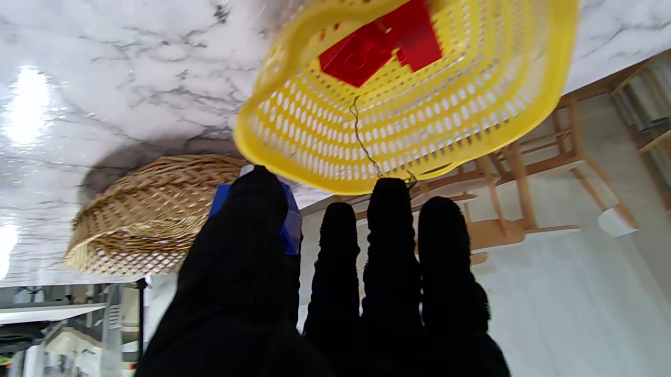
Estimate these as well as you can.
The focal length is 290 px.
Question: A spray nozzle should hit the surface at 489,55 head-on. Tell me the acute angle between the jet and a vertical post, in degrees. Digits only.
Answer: 61

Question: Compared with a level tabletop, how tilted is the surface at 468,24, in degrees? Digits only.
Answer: 22

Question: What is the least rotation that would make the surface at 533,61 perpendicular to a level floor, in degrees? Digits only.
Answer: 7

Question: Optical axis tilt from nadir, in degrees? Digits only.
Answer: 68

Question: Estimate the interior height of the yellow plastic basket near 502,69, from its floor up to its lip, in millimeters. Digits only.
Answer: 66

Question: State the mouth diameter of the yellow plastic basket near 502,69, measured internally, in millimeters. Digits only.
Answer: 165

